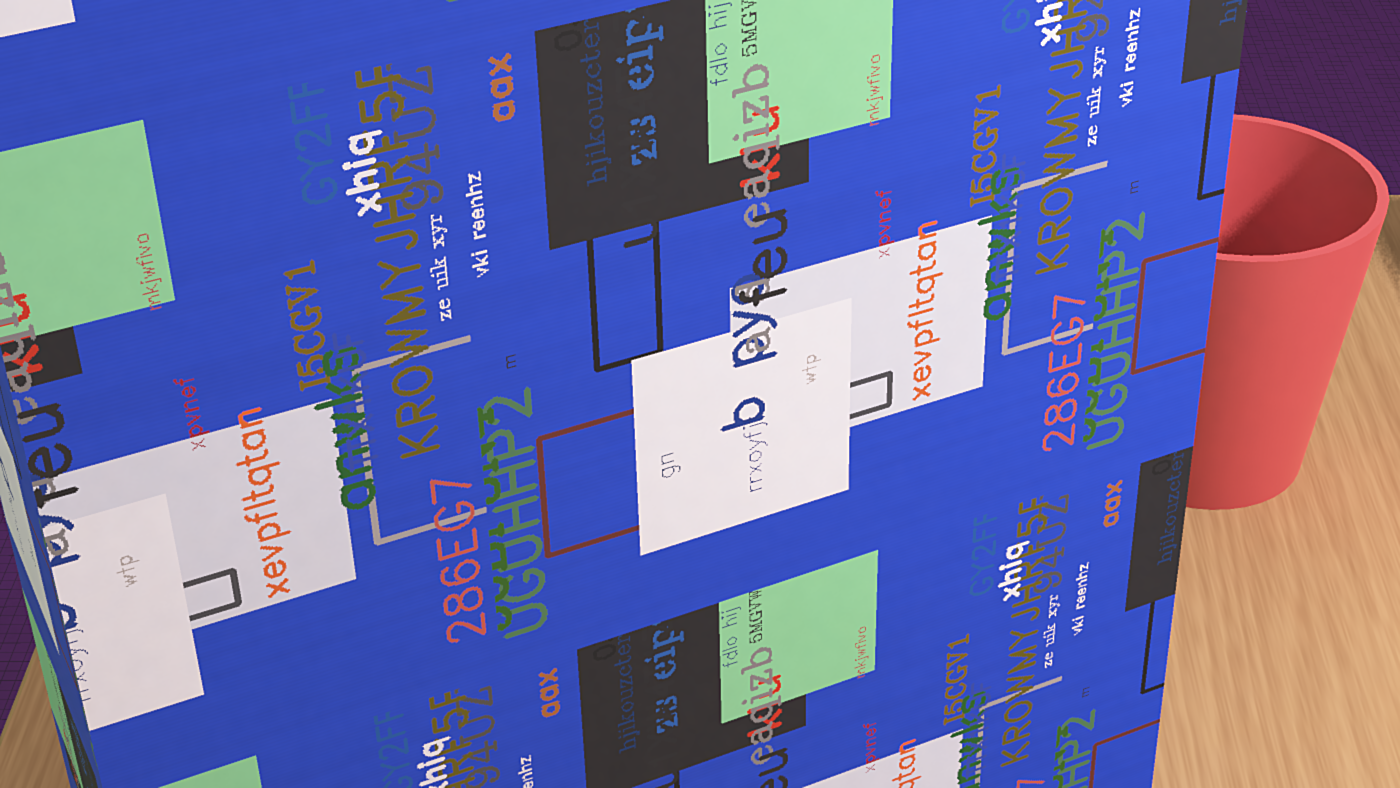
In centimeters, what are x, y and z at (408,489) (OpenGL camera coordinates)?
(-4.1, -1.4, -32.8)

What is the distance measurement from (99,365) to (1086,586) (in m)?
0.185

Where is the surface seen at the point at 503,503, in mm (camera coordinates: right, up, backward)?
(-29, -16, -337)

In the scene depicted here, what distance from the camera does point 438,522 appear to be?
33.3 cm

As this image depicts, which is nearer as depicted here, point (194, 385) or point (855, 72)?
point (194, 385)

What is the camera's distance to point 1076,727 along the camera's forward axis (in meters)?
0.425

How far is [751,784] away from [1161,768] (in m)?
0.205

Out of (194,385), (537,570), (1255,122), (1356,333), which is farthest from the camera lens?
(1356,333)

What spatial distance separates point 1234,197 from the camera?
26.17 inches

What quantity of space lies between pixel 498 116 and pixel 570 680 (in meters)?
0.100

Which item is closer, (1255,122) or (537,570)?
(537,570)

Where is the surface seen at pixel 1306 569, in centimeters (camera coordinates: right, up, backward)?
(16.5, -4.8, -62.9)

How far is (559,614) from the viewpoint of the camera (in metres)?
0.353

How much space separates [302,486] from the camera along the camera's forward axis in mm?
319

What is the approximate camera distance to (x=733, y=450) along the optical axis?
352 millimetres

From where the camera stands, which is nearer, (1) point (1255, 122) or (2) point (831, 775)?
(2) point (831, 775)

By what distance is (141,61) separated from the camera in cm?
27.7

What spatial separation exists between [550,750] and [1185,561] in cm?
30.9

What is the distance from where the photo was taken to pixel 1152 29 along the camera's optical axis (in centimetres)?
34.6

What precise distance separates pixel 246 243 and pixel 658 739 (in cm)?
12.2

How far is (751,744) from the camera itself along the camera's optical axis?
0.388 metres

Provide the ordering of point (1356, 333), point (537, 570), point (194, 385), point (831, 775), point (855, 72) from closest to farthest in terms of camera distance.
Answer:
1. point (194, 385)
2. point (855, 72)
3. point (537, 570)
4. point (831, 775)
5. point (1356, 333)

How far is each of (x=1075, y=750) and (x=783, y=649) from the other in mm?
78
